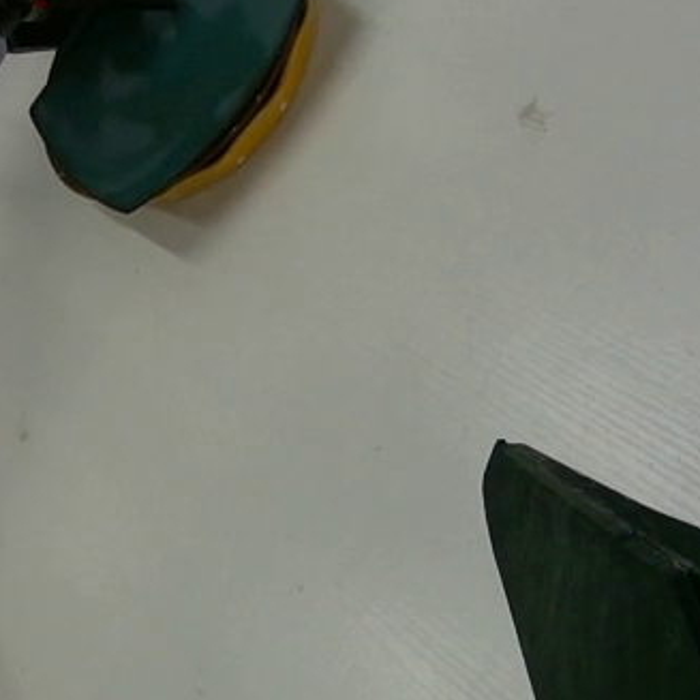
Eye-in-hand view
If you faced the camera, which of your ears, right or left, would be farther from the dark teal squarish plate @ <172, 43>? left
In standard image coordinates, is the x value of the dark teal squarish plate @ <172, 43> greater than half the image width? no
